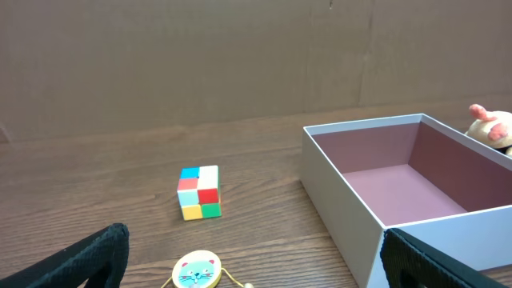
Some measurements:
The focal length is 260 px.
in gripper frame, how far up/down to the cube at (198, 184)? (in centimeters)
11.4 centimeters down
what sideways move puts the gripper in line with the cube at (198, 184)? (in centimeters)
7.3 centimeters to the left
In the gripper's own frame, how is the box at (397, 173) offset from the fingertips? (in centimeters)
22.4 centimeters to the right, 14.9 centimeters down, 28.0 centimeters forward
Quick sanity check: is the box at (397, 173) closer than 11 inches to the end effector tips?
no
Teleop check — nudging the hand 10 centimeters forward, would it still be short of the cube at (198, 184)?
yes
